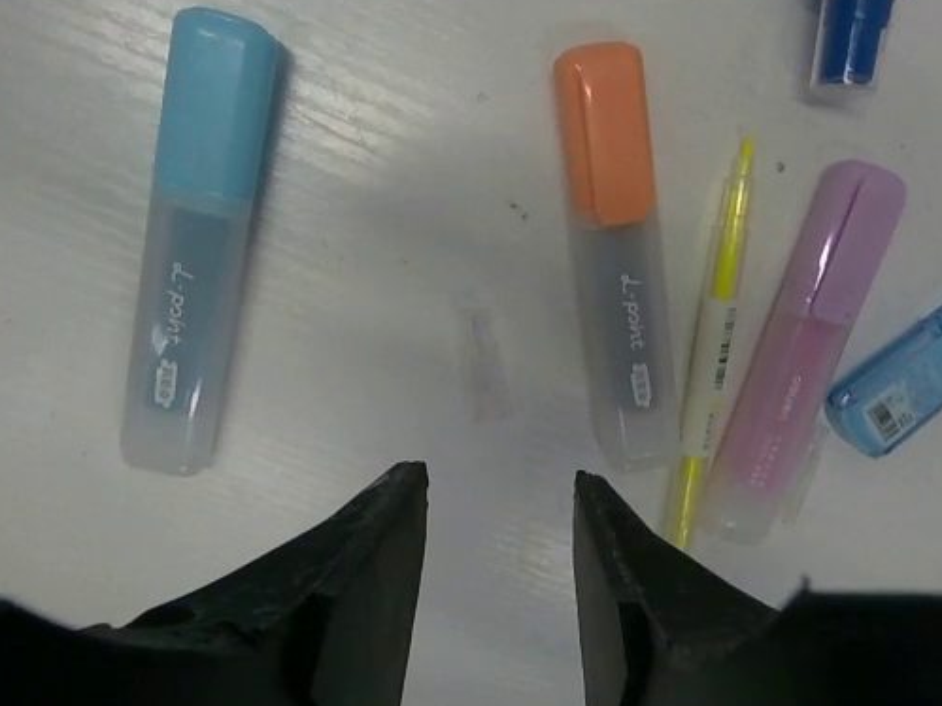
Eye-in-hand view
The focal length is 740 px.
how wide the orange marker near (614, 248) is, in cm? 2.4 cm.
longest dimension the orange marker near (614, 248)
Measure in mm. 120 mm.
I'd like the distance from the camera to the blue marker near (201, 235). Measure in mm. 182 mm.
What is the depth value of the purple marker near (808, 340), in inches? 8.4 in.
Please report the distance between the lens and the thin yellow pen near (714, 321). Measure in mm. 216 mm.
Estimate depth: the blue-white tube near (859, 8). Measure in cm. 18.3 cm.
